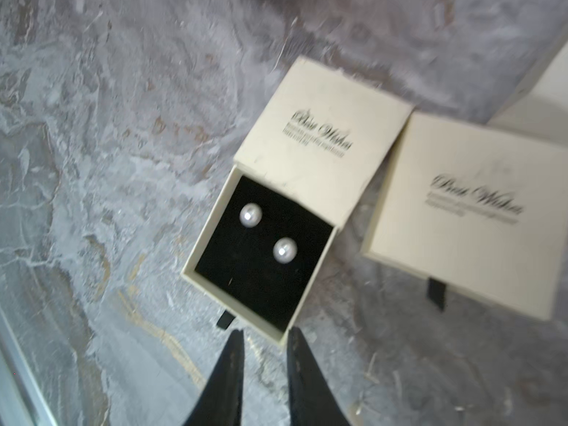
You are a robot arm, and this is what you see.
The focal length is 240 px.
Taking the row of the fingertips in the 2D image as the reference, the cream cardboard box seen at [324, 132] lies above it.
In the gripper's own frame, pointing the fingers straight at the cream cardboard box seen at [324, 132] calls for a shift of 3.3 cm to the right and 5.8 cm up.
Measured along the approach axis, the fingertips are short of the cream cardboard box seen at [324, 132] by 9.0 cm.
